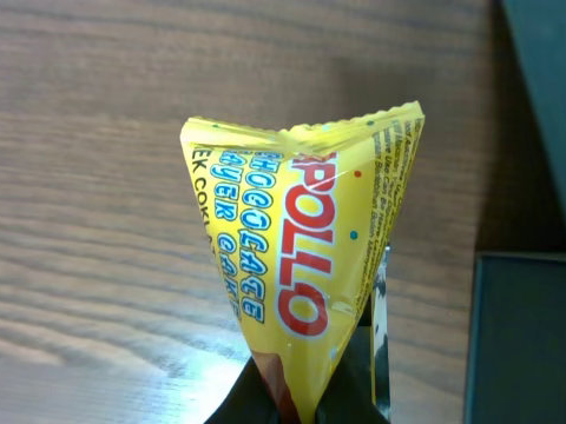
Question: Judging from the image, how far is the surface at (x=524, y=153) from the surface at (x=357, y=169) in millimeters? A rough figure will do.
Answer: 178 mm

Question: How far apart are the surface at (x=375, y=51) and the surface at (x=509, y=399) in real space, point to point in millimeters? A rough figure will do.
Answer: 187 mm

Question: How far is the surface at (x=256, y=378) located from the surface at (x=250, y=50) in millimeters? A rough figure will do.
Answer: 201 mm

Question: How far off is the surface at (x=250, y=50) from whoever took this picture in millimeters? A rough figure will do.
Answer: 224 mm

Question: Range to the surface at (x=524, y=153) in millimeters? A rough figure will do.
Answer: 203 mm

